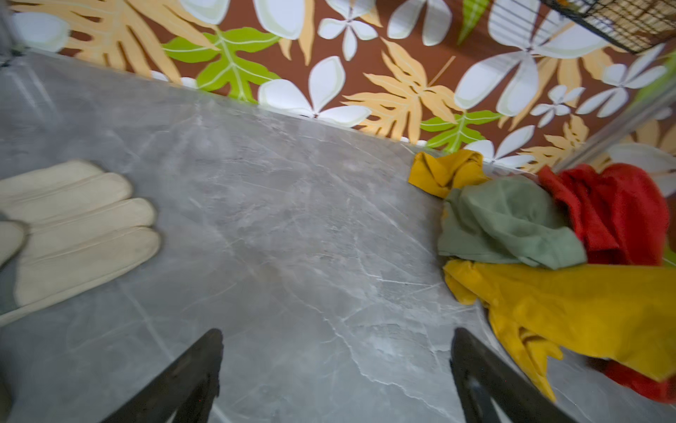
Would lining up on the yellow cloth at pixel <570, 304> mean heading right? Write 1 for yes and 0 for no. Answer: 1
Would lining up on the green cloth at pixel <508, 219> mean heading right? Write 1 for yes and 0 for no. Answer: 1
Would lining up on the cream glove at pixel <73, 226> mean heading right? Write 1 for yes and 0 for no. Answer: 0
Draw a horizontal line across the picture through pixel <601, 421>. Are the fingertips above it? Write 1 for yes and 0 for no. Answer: 1.
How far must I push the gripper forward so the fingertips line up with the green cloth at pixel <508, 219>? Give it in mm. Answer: 176 mm from the fingertips.
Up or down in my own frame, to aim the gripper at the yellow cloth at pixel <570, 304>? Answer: Go down.
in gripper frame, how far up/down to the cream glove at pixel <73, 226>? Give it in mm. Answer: It's 26 mm down in the gripper's frame.
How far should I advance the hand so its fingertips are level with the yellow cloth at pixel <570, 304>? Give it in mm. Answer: Still 85 mm.
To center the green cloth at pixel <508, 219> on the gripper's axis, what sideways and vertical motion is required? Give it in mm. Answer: The gripper should go 201 mm right and 45 mm down.
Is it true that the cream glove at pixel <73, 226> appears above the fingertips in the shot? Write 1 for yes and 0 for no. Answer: 1.
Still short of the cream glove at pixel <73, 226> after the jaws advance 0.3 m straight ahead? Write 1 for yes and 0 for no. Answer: 0
